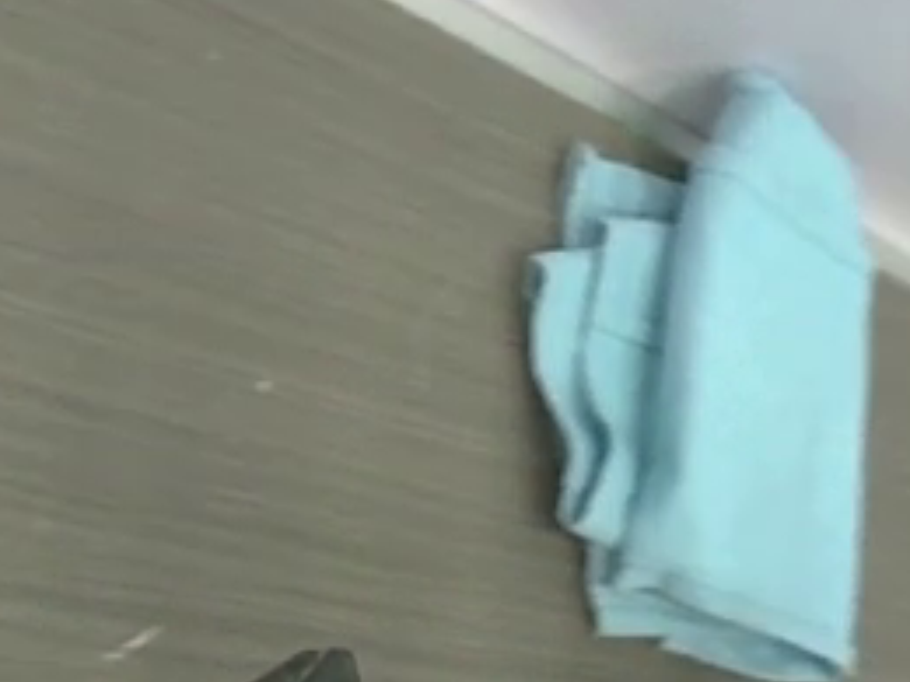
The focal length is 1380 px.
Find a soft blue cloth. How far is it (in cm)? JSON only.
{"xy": [705, 302], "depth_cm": 69.9}
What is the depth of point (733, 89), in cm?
76.6
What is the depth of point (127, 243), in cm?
54.8
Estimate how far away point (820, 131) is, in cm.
76.7
